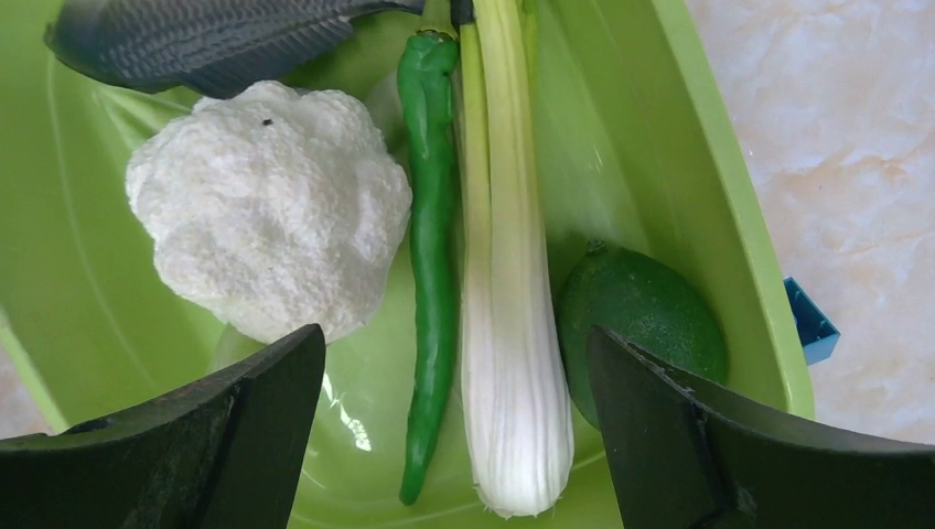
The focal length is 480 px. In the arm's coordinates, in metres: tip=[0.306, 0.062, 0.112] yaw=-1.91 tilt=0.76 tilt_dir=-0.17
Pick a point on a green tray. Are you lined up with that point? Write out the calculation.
Green tray: pixel (108, 342)
Where the gripper would land if lowered vertically: (476, 302)
Offset right in the picture ≈ -0.176 m
Offset up in the picture ≈ -0.025 m
Picture right, in the arm's axes = (cos(yaw), sin(yaw)) = (cos(-1.91), sin(-1.91)) = (-0.333, -0.943)
Picture up, in the arm's axes = (-sin(yaw), cos(yaw)) = (0.943, -0.333)
Move = offset right × picture right + offset up × picture up = -0.176 × (-0.333, -0.943) + (-0.025) × (0.943, -0.333) = (0.035, 0.174) m
Target = tip + move = (0.306, 0.062) + (0.035, 0.174) = (0.341, 0.236) m
Distance to move = √(0.035² + 0.174²) = 0.177 m
Lined up (within 0.02 m)? 0.177 ≥ 0.02, so no
